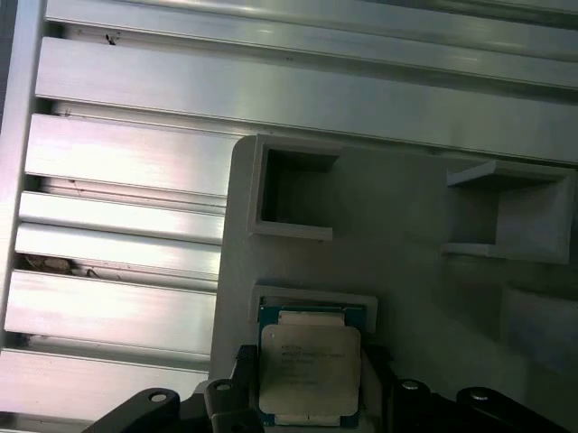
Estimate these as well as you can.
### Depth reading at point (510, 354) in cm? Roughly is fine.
~18 cm

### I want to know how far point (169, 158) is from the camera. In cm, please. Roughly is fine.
~18 cm

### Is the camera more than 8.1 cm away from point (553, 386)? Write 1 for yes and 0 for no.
1

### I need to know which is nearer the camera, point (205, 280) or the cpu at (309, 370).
the cpu at (309, 370)

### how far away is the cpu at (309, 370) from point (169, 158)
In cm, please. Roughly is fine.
~12 cm

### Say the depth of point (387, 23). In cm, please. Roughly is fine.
~18 cm

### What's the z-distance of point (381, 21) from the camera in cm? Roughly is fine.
~18 cm

